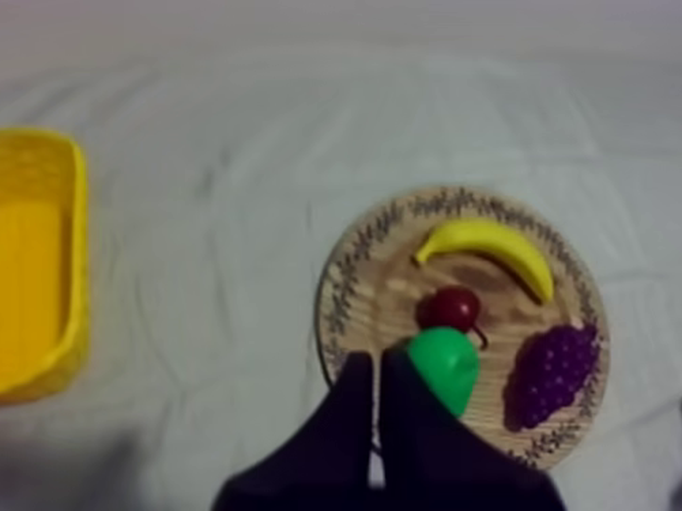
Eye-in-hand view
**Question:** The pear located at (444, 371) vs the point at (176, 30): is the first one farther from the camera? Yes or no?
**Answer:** no

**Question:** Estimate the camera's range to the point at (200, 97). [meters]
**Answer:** Somewhere near 0.572 m.

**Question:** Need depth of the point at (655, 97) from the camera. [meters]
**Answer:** Its depth is about 0.780 m.

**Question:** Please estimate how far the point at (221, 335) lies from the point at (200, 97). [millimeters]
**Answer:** I get 279 mm.

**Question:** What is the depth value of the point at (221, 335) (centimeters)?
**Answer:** Around 46.9 cm.

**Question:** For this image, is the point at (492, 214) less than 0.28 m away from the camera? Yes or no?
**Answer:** no

